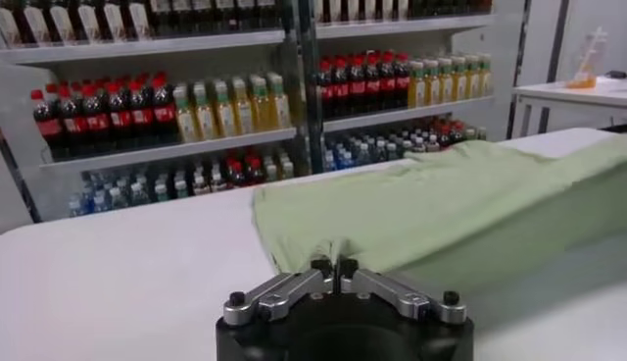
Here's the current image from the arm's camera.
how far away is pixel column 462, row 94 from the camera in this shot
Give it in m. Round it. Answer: 1.5 meters
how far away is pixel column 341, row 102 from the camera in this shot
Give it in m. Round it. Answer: 1.3 meters
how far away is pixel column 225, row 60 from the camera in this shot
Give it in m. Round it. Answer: 1.4 meters
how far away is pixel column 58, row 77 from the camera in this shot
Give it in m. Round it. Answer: 1.3 meters
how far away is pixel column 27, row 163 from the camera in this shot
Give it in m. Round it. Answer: 1.1 meters
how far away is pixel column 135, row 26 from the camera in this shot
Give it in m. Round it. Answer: 1.1 meters
